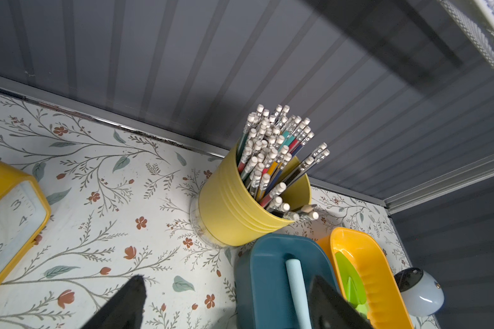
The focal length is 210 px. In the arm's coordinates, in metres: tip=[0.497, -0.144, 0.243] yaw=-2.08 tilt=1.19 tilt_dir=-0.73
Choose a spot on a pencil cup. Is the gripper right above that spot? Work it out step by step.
Pencil cup: at (231, 206)
Going straight down, the gripper lands at: (132, 320)
Offset right in the image: about 0.061 m
Offset up in the image: about 0.097 m
Image right, in the arm's axes = (cos(yaw), sin(yaw)) = (cos(-2.08), sin(-2.08)) = (-0.487, -0.873)
Image up, in the arm's axes = (-sin(yaw), cos(yaw)) = (0.873, -0.487)
Move = offset right * image right + offset up * image up = 0.061 * (-0.487, -0.873) + 0.097 * (0.873, -0.487) = (0.055, -0.100) m
Target = tip + move = (0.497, -0.144) + (0.055, -0.100) = (0.552, -0.244) m
Length of the move = sqrt(0.055^2 + (-0.100)^2) = 0.114 m
Lined up (within 0.02 m)? 0.114 >= 0.02, so no
